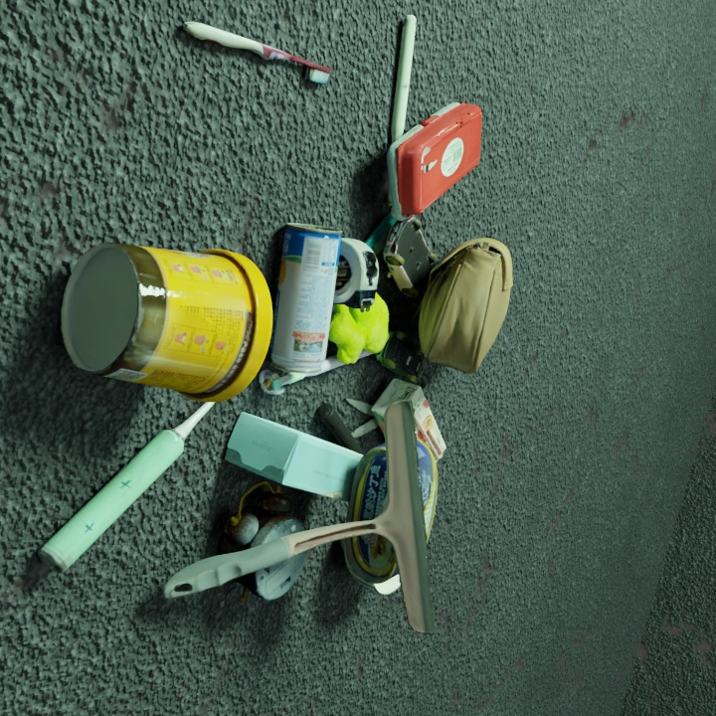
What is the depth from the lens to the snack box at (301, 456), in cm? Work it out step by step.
Edge pixels: (229, 436), (351, 480)
Real size across the view ≈ 12.8 cm
Size in pixels = sqrt((351 - 229)^2 + (480 - 436)^2) = 130 px
Focal length ≈ 910 px
Distance from the camera = focal length * real size / size in pixels = 910 * 12.8 / 130 = 89.6 cm
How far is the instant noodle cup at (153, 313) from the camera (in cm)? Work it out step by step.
Edge pixels: (60, 322), (273, 322)
Real size across the view ≈ 15.6 cm
Size in pixels = 273 - 60 = 213 px
Distance from the camera = focal length * real size / size in pixels = 910 * 15.6 / 213 = 66.6 cm
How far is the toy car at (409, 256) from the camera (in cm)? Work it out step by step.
Edge pixels: (393, 226), (421, 289)
Real size across the view ≈ 7.5 cm
Size in pixels = sqrt((421 - 393)^2 + (289 - 226)^2) = 69 px
Distance from the camera = focal length * real size / size in pixels = 910 * 7.5 / 69 = 98.9 cm
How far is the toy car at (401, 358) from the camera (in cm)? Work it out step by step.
Edge pixels: (377, 353), (422, 384)
Real size across the view ≈ 6.2 cm
Size in pixels = sqrt((422 - 377)^2 + (384 - 353)^2) = 55 px
Distance from the camera = focal length * real size / size in pixels = 910 * 6.2 / 55 = 102.6 cm
